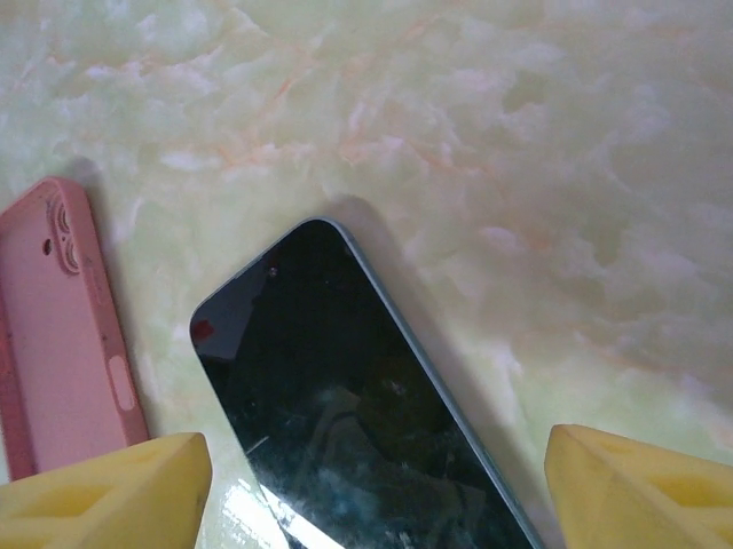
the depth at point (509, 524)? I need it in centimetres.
approximately 11.8 centimeters
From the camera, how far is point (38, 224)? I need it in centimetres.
approximately 20.8 centimeters
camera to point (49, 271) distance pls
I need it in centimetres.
approximately 20.3 centimeters
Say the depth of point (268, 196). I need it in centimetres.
approximately 16.4 centimeters
